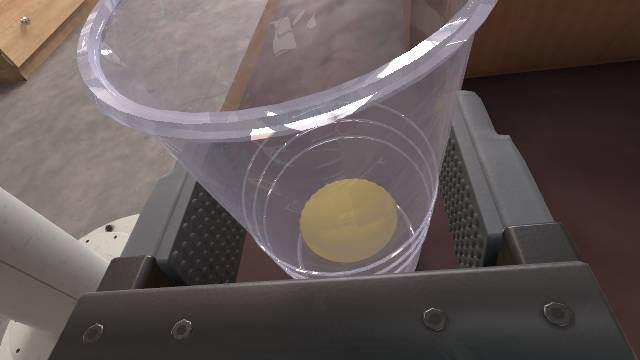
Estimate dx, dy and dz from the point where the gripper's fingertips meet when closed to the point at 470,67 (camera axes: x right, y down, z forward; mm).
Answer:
(79, -54, 80)

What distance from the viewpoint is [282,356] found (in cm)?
6.0

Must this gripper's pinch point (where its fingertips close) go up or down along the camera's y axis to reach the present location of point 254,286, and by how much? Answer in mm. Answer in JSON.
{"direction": "down", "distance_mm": 29}

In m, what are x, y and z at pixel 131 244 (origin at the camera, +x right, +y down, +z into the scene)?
(-0.046, 0.016, 0.093)

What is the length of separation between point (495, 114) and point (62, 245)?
75.8 cm

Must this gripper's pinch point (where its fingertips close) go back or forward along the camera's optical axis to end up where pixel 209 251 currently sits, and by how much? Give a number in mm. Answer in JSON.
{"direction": "back", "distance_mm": 22}

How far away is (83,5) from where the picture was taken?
2.092 meters

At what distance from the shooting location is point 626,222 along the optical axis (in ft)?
0.492

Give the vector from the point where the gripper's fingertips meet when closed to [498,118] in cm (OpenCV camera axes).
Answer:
(8.8, -2.3, 6.5)

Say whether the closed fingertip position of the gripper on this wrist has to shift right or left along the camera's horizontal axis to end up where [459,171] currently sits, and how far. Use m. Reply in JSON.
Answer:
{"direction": "right", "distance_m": 0.030}

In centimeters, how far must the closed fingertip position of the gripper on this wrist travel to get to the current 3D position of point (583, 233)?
10.7

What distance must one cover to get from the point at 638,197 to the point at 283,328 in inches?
6.53

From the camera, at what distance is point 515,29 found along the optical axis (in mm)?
187

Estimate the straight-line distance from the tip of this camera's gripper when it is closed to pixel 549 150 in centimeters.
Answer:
11.3

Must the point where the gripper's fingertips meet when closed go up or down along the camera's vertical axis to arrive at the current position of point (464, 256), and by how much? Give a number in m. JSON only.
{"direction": "down", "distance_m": 0.030}

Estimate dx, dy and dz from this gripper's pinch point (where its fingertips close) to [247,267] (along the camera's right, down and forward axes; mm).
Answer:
(-38, 49, 41)

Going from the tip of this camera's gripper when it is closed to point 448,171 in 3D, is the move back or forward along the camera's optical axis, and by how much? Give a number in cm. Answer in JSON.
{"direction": "back", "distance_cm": 1.8}

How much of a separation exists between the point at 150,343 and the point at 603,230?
0.165m

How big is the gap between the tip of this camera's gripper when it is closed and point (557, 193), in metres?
0.104

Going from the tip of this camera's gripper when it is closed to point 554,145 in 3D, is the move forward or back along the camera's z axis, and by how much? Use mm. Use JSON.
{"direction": "forward", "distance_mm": 48}
